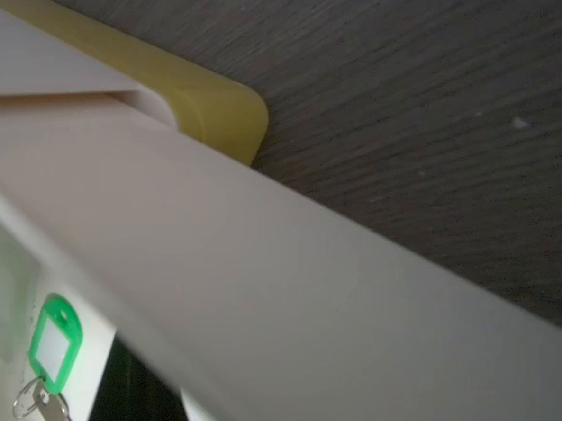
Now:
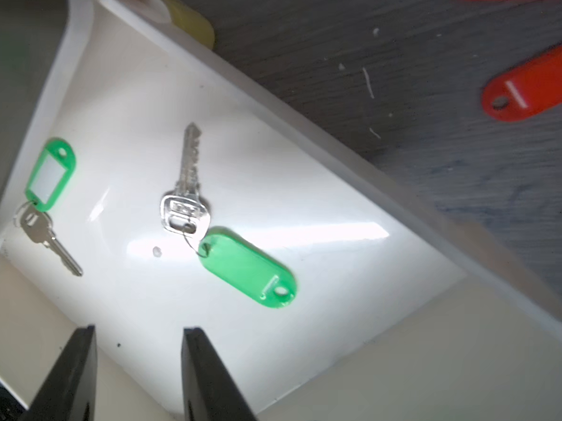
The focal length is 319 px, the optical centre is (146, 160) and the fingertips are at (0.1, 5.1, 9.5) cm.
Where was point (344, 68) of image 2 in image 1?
[527, 125]
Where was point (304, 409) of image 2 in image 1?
out of view
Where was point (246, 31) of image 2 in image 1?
[317, 93]
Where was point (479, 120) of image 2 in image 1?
out of view
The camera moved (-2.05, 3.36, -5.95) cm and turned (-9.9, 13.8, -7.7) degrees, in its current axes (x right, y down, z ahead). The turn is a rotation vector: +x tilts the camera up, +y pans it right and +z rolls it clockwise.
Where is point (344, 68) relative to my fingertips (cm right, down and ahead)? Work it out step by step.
Match in image 1: (527, 125)
Lens distortion: small, but non-square pixels can throw off triangulation
Depth ≈ 18.0 cm
Right of the camera ≈ 11.2 cm
Down from the camera ≈ -4.9 cm
From the fingertips = (right, down, depth) - fingertips = (11.2, -4.9, 18.0) - (0.1, 5.1, 9.5) = (11.1, -10.0, 8.5) cm
Would the fingertips close on that exact spot? no
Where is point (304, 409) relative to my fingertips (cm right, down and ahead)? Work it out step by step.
Match in image 1: out of view, so can't triangulate
Depth ≈ 15.5 cm
Right of the camera ≈ 7.7 cm
Down from the camera ≈ 11.3 cm
From the fingertips = (right, down, depth) - fingertips = (7.7, 11.3, 15.5) - (0.1, 5.1, 9.5) = (7.6, 6.2, 6.0) cm
Would the fingertips close on that exact spot? no
